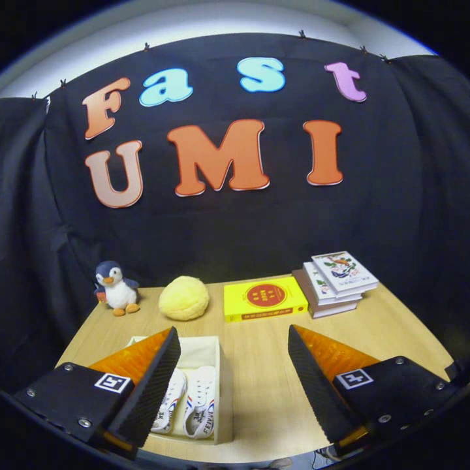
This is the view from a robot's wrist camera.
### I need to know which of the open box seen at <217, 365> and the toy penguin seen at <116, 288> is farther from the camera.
the toy penguin

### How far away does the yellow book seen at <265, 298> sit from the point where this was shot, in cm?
about 65.3cm

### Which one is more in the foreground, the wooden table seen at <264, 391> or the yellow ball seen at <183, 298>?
the wooden table

